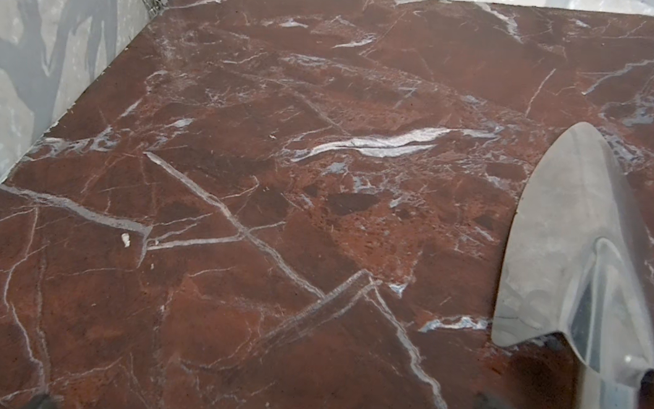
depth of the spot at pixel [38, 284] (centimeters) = 18.8
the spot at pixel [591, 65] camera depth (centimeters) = 31.9
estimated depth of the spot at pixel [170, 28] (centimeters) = 34.0
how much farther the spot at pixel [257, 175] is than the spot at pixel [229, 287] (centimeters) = 4.5
